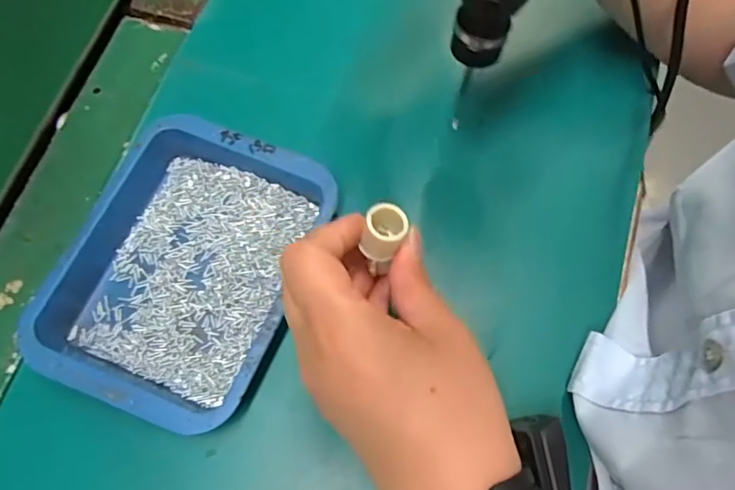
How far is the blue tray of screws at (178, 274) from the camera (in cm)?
28.8
